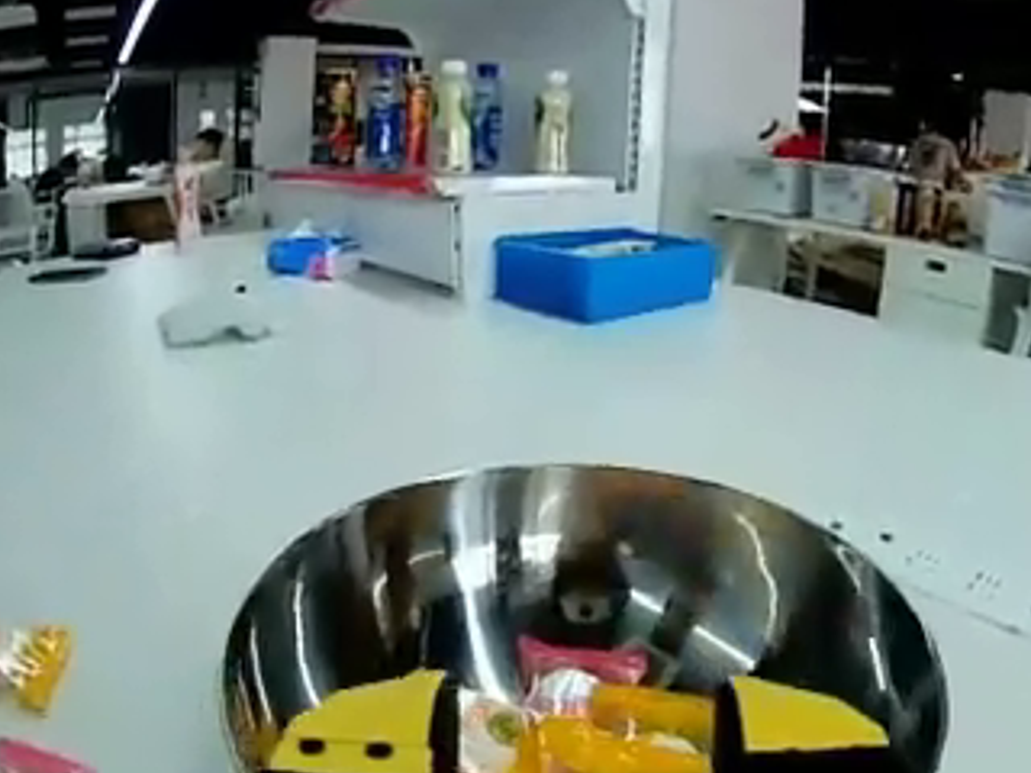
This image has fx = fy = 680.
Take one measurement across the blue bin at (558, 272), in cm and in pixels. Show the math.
Real span ≈ 31.1 cm
Edge pixels: (497, 275), (713, 275)
Span in pixels = 713 - 497 = 216 px
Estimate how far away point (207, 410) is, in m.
0.516
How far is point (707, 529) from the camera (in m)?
0.246
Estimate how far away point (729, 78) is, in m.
2.801
